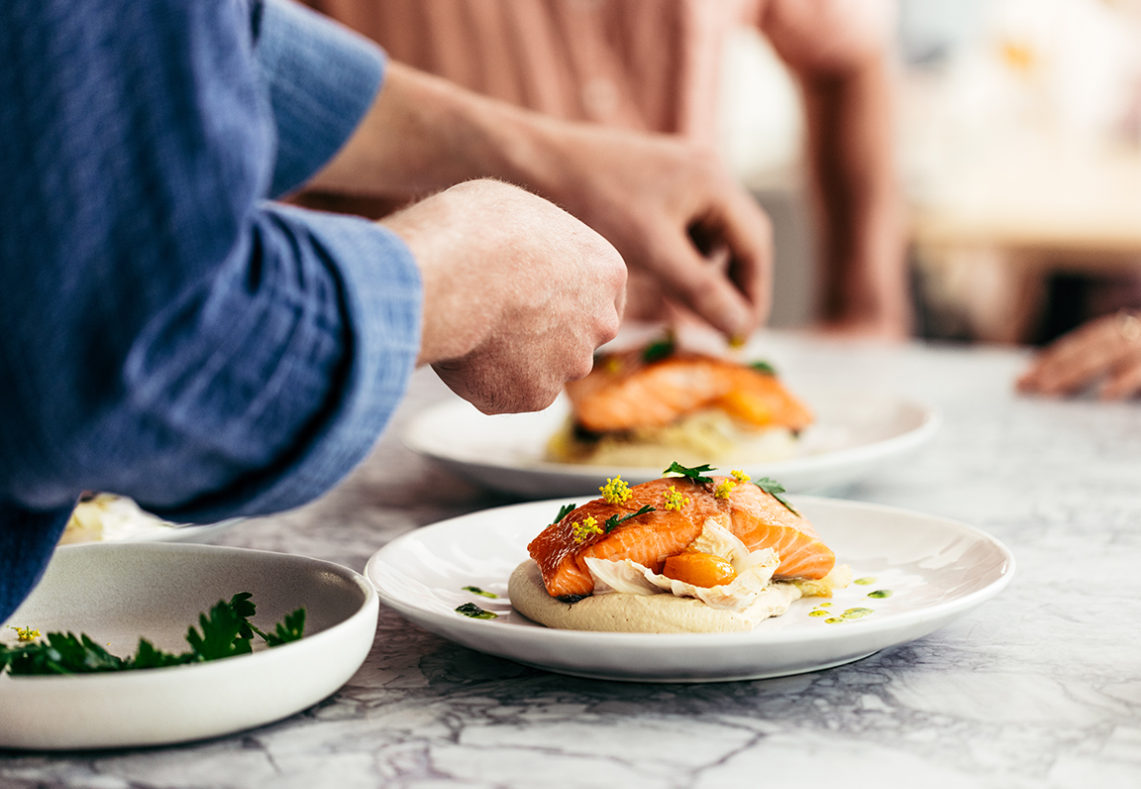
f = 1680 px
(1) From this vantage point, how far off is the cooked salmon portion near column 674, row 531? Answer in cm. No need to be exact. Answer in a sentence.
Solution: The range from the camera to the cooked salmon portion near column 674, row 531 is 70 cm.
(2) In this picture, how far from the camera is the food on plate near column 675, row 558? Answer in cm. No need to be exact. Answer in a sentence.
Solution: Along the camera's viewing axis, the food on plate near column 675, row 558 is 69 cm out.
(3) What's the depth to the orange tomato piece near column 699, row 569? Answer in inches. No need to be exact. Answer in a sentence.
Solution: The distance between the lens and the orange tomato piece near column 699, row 569 is 27 in.
